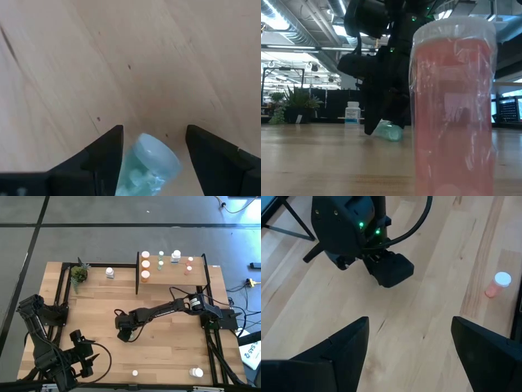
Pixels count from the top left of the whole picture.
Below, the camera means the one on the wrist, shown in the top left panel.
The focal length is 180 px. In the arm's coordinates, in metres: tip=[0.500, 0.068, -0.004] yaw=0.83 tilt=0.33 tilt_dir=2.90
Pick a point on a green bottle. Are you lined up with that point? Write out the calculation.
Green bottle: pixel (148, 167)
Spot straight below the gripper: (161, 130)
Error right in the image ≈ -0.007 m
Error up in the image ≈ -0.022 m
Image right, in the arm's axes = (cos(yaw), sin(yaw)) = (cos(0.83), sin(0.83)) = (0.675, 0.738)
Image up, in the arm's axes = (-sin(yaw), cos(yaw)) = (-0.738, 0.675)
Move = error right * image right + error up * image up = -0.007 * (0.675, 0.738) + (-0.022) * (-0.738, 0.675) = (0.012, -0.020) m
Goal = tip + move = (0.500, 0.068) + (0.012, -0.020) = (0.512, 0.048) m
Length of the move = sqrt(0.012^2 + (-0.020)^2) = 0.023 m
Lined up (within 0.02 m)? 0.023 >= 0.02, so no
